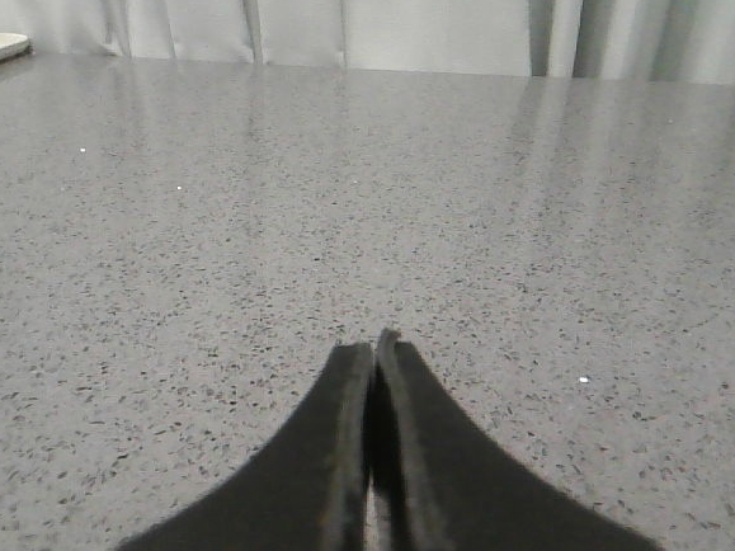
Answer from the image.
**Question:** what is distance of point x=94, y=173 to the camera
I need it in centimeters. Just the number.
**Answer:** 38.4

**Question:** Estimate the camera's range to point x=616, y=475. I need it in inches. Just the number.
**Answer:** 7.5

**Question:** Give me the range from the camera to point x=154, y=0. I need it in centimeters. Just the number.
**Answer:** 63.4

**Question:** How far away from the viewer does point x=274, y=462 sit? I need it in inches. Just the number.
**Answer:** 2.9

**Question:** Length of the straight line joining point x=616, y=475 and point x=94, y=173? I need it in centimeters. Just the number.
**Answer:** 33.3

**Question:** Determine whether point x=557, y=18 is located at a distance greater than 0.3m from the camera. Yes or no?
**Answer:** Yes

